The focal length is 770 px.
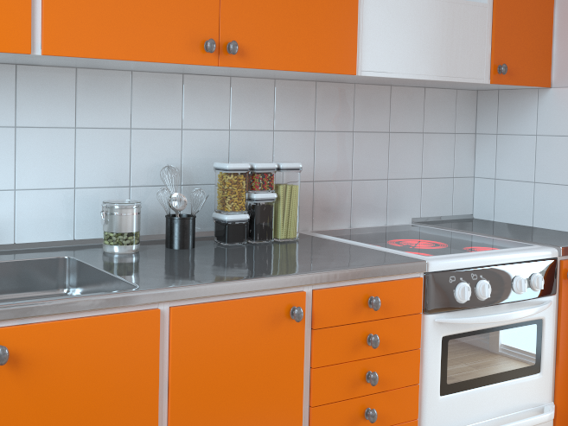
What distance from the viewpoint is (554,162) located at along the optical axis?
10.1ft

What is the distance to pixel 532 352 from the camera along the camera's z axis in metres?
2.63

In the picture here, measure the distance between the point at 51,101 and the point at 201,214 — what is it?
0.65 metres

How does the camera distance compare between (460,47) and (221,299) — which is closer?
(221,299)

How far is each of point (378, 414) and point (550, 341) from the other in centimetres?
77

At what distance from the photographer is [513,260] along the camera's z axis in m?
2.52

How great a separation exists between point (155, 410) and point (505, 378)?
125 centimetres

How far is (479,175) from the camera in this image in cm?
336

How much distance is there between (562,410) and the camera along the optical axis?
9.01ft

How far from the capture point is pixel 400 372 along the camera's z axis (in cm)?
227

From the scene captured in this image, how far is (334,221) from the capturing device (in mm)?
2947

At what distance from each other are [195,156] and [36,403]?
1.13 metres

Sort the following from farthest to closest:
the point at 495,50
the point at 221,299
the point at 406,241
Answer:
the point at 495,50 → the point at 406,241 → the point at 221,299

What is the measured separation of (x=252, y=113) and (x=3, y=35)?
3.47ft

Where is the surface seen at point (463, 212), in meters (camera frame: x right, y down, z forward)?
(0.76, -0.01, 3.37)

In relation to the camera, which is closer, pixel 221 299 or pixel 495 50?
pixel 221 299

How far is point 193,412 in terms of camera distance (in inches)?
73.4

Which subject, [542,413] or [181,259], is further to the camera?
[542,413]

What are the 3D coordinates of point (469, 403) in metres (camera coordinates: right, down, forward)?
(0.56, 0.58, 2.46)

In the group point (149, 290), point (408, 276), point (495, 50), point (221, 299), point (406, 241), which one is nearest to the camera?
point (149, 290)

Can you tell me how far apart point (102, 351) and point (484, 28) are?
1.86m

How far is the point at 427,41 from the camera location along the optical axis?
265cm

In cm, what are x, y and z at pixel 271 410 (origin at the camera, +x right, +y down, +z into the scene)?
(-3, 50, 201)
